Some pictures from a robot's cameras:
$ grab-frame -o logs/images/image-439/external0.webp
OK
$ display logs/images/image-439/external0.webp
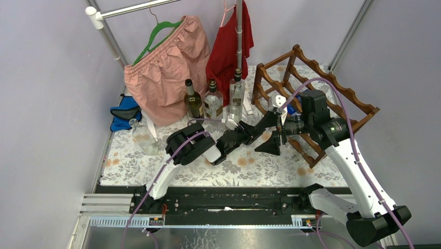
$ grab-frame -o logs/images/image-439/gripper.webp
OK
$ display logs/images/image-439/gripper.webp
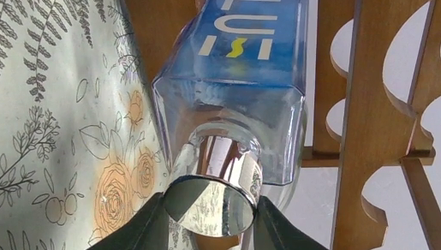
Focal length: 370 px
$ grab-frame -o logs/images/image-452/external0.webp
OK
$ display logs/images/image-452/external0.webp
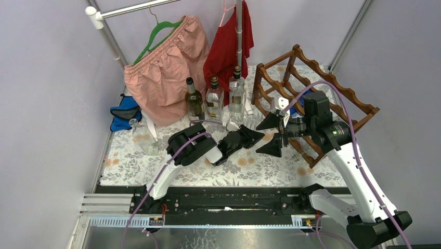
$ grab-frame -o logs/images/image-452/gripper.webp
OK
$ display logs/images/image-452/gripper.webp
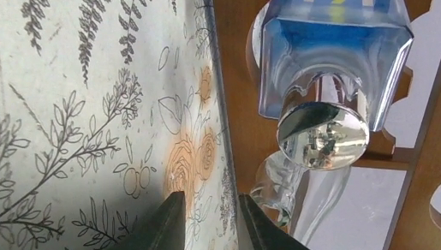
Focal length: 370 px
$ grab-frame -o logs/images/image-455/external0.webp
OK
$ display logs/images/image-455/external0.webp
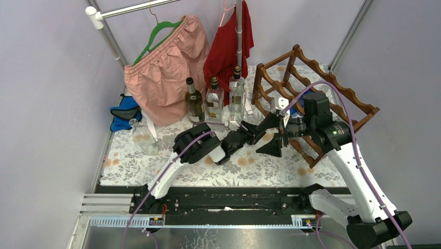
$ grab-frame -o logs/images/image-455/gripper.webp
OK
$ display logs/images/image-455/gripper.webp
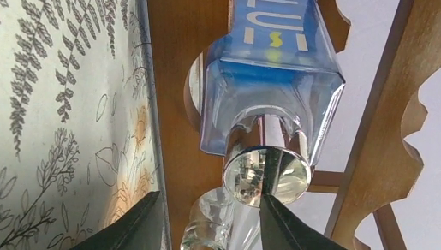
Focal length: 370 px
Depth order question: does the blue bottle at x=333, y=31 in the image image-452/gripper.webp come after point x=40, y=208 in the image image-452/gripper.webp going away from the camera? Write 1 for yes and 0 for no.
1
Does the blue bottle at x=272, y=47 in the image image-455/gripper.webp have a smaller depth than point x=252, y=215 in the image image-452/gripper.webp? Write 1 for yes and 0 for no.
0
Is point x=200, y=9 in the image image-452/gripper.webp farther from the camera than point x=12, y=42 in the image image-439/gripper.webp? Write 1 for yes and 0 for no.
1
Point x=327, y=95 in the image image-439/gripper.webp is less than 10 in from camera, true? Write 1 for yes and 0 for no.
0
